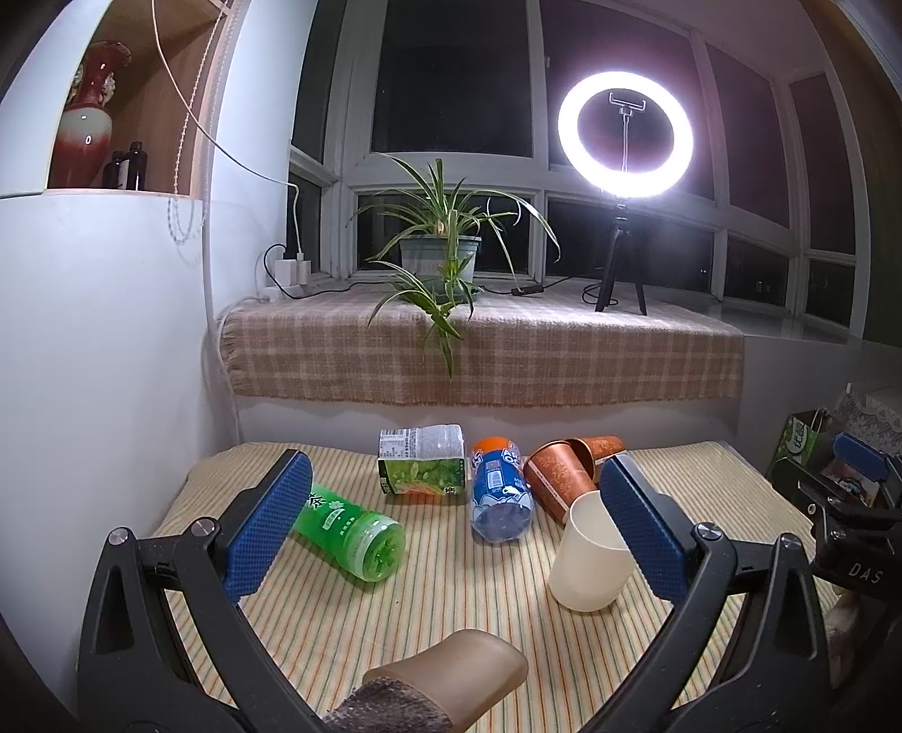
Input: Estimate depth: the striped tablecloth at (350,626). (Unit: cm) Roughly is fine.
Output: The striped tablecloth at (350,626) sits about 21 centimeters away.
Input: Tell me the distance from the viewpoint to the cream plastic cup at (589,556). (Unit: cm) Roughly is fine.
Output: It's 21 centimeters away.
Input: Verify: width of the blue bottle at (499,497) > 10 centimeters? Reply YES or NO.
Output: NO
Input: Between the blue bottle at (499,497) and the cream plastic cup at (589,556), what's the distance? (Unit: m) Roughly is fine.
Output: Close to 0.11 meters.
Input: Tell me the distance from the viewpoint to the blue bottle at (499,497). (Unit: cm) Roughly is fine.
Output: I'd estimate 31 centimeters.
